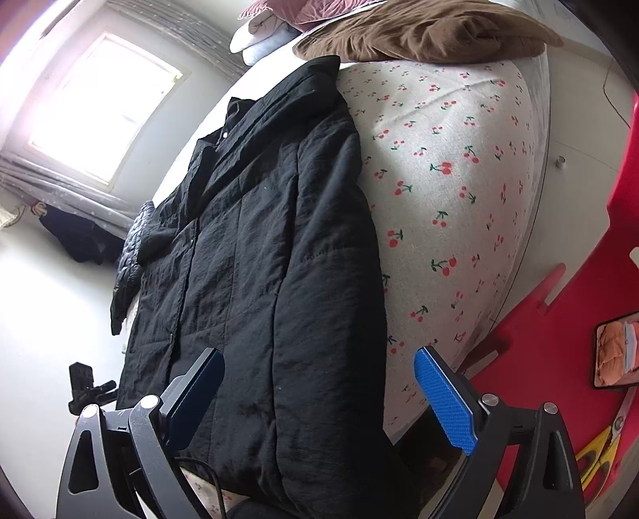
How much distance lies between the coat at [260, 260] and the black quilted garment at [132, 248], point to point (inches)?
30.8 inches.
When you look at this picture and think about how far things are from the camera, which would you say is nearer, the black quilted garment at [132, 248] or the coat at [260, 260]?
The coat.
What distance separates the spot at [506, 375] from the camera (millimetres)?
192 millimetres.
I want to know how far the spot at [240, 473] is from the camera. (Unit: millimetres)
129 millimetres.
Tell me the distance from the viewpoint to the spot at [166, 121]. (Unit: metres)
1.726 metres.
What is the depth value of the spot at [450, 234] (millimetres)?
149 millimetres.
